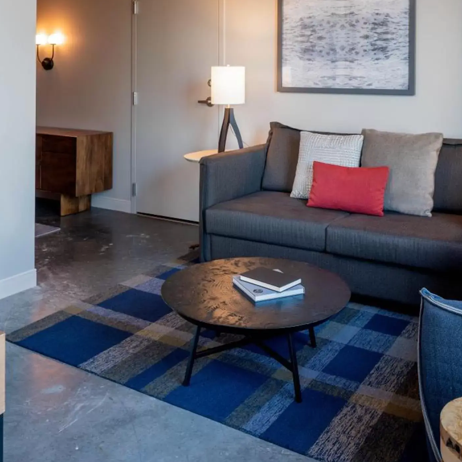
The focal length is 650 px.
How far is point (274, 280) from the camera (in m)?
2.613
